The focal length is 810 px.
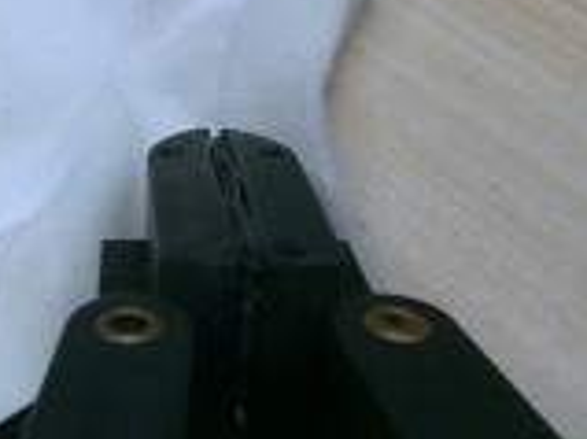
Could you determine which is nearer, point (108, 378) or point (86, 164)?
point (108, 378)

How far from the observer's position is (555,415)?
0.111 m

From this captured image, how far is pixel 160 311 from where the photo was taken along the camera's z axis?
0.072 m

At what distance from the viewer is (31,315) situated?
90mm

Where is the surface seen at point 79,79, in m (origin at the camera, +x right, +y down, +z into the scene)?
(-0.029, -0.019, 0.105)

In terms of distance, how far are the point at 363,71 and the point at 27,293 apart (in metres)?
0.062

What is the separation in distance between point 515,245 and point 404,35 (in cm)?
3.8

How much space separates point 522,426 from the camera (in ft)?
0.206

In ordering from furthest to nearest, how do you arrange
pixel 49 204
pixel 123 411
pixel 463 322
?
pixel 463 322
pixel 49 204
pixel 123 411

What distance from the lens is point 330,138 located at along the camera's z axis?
0.114m

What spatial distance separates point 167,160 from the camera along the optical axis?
0.295 feet

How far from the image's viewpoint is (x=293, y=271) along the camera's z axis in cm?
7.4

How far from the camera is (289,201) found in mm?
84

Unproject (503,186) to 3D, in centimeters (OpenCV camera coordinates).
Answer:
(3.0, -0.5, 12.3)

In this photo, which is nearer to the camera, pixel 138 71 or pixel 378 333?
pixel 378 333

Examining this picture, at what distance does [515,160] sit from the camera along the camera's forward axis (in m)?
0.125

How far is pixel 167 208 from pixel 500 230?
5.7cm

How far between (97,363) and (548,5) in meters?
0.102

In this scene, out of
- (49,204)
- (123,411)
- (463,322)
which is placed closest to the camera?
(123,411)

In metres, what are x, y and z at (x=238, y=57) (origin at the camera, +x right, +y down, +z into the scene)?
(-0.007, -0.022, 0.106)

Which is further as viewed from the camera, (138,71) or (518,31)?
(518,31)

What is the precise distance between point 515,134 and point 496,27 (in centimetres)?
1.9

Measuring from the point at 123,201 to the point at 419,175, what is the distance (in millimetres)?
48
